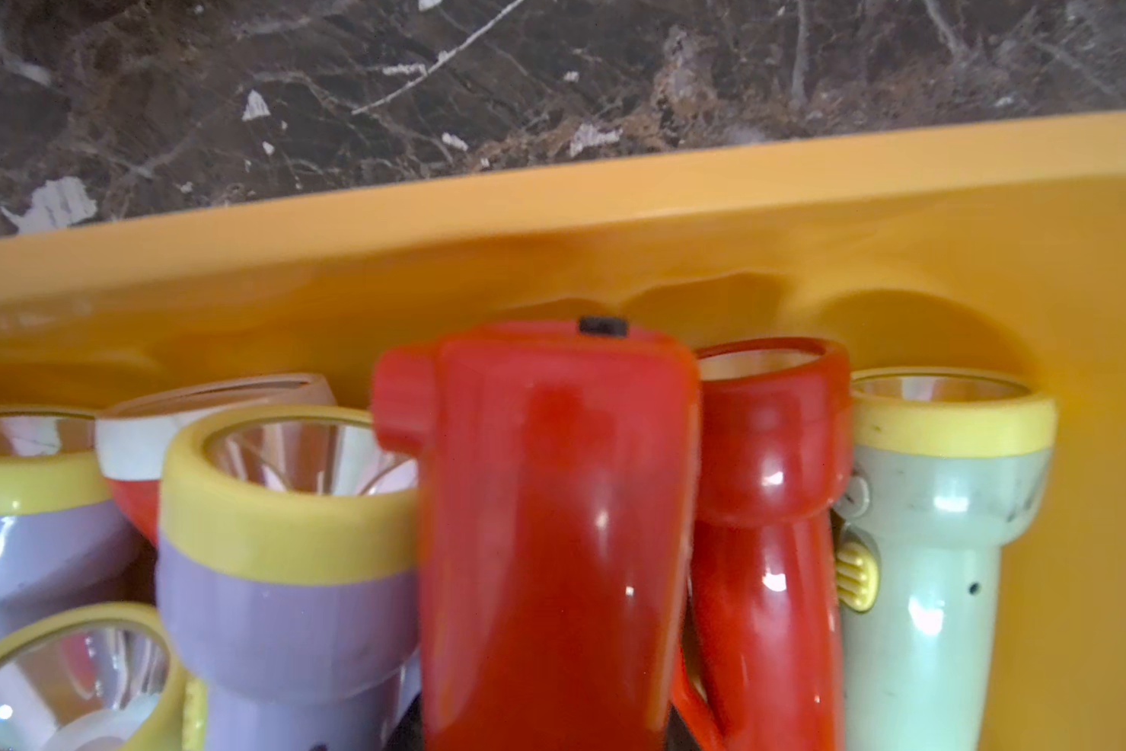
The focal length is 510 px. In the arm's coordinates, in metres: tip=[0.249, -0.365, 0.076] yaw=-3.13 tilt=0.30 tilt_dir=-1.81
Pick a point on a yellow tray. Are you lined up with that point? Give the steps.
Yellow tray: pixel (1072, 253)
Going straight down, the gripper lands at: (544, 716)
Offset right in the image ≈ 0.097 m
Offset up in the image ≈ 0.078 m
Image right, in the arm's axes = (cos(yaw), sin(yaw)) = (cos(-3.13), sin(-3.13)) = (-1.000, -0.012)
Image up, in the arm's axes = (-sin(yaw), cos(yaw)) = (0.012, -1.000)
Move = offset right × image right + offset up × image up = 0.097 × (-1.000, -0.012) + 0.078 × (0.012, -1.000) = (-0.096, -0.079) m
New position = tip + move = (0.249, -0.365) + (-0.096, -0.079) = (0.153, -0.444) m
Length of the move = √((-0.096)² + (-0.079)²) = 0.124 m
Lined up (within 0.02 m)? 0.124 ≥ 0.02, so no
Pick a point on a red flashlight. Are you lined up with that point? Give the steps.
Red flashlight: pixel (778, 399)
Going straight down, the gripper lands at: (544, 716)
Offset right in the image ≈ 0.050 m
Offset up in the image ≈ 0.052 m
Image right, in the arm's axes = (cos(yaw), sin(yaw)) = (cos(-3.13), sin(-3.13)) = (-1.000, -0.012)
Image up, in the arm's axes = (-sin(yaw), cos(yaw)) = (0.012, -1.000)
Move = offset right × image right + offset up × image up = 0.050 × (-1.000, -0.012) + 0.052 × (0.012, -1.000) = (-0.049, -0.053) m
New position = tip + move = (0.249, -0.365) + (-0.049, -0.053) = (0.200, -0.418) m
Length of the move = √((-0.049)² + (-0.053)²) = 0.072 m
Lined up (within 0.02 m)? 0.072 ≥ 0.02, so no
